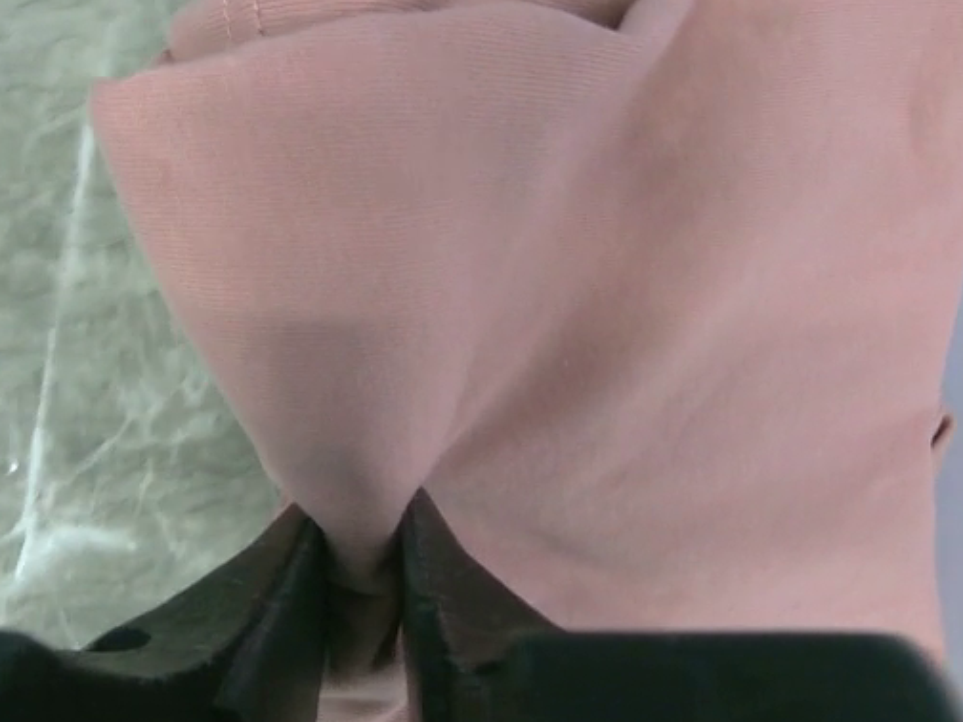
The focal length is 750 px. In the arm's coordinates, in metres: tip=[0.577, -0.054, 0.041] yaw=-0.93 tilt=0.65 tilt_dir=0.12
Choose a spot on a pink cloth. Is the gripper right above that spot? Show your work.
Pink cloth: pixel (581, 249)
Spot straight below the gripper: (364, 502)
Offset right in the picture ~ 0.052 m
Offset up in the picture ~ 0.046 m
Picture right, in the arm's axes = (cos(yaw), sin(yaw)) = (cos(-0.93), sin(-0.93)) = (0.598, -0.802)
Picture up, in the arm's axes = (-sin(yaw), cos(yaw)) = (0.802, 0.598)
Move = offset right * picture right + offset up * picture up = 0.052 * (0.598, -0.802) + 0.046 * (0.802, 0.598) = (0.068, -0.014) m
Goal = tip + move = (0.577, -0.054) + (0.068, -0.014) = (0.645, -0.068) m
Distance to move = sqrt(0.068**2 + (-0.014)**2) = 0.069 m
Lined up (within 0.02 m)? 0.069 >= 0.02, so no
